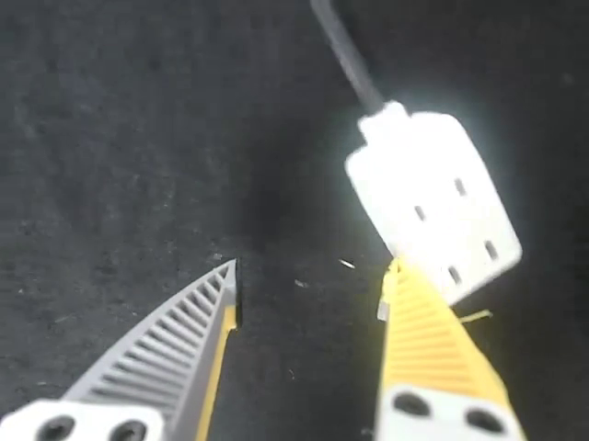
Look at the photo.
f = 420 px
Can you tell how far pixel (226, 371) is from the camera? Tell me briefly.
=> The camera depth at pixel (226, 371) is 15.3 centimeters.
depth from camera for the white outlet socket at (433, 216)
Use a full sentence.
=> The distance from the camera to the white outlet socket at (433, 216) is 10.9 centimeters.
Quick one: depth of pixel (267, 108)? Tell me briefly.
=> Judging by eye, pixel (267, 108) is 12.1 centimeters from the camera.
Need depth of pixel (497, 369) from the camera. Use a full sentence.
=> The estimated depth of pixel (497, 369) from the camera is 15.7 centimeters.
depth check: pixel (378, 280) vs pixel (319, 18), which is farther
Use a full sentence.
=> Comparing how far pixel (378, 280) and pixel (319, 18) are from the camera, the farther is pixel (378, 280).
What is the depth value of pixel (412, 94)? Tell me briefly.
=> Looking through the camera, pixel (412, 94) is about 12.1 centimeters away.
